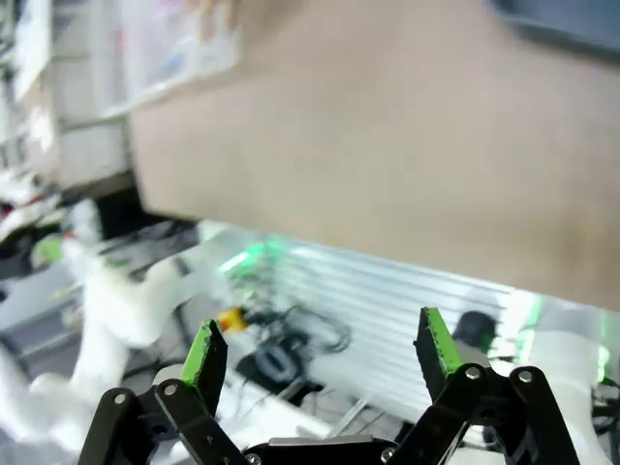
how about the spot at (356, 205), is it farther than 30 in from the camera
No

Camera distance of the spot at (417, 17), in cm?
34.7

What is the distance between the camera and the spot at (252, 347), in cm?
103.0

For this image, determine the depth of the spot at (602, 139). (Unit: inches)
10.6

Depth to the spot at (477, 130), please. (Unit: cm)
35.8

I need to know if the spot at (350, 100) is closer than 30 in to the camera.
Yes

